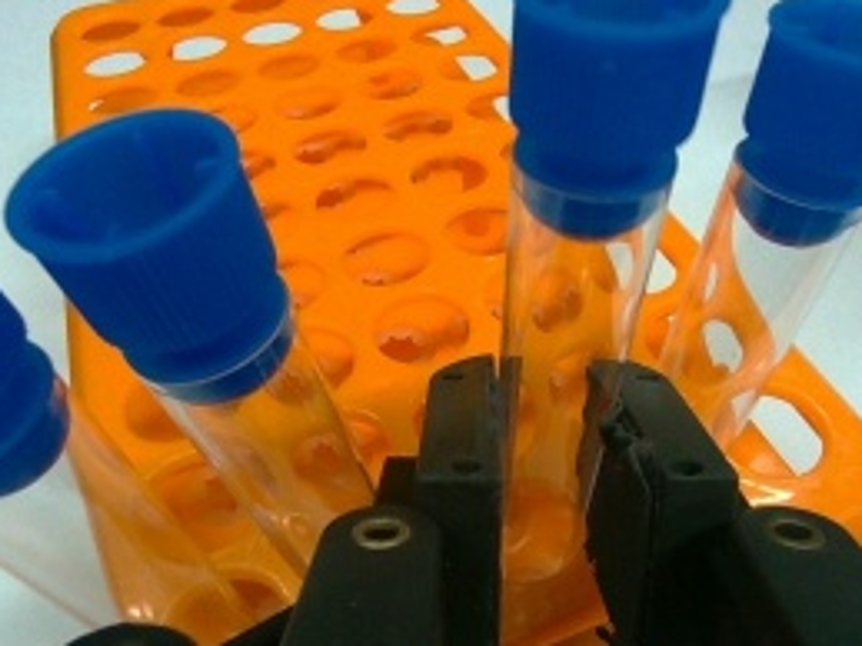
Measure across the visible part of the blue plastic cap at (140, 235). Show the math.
Actual span ≈ 2.0 cm
Opposite edges: (100, 125), (201, 400)
Span in pixels = √((201 − 100)² + (400 − 125)²) = 293 px
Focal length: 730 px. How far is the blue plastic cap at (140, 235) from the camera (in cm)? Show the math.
Depth = focal length × actual span / span in pixels = 730 × 2.0 / 293 = 5.0 cm
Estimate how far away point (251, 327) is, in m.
0.054
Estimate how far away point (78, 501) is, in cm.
6.6
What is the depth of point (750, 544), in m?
0.067
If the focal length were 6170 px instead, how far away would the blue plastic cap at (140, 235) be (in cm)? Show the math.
Depth = focal length × actual span / span in pixels = 6170 × 2.0 / 293 = 42.1 cm
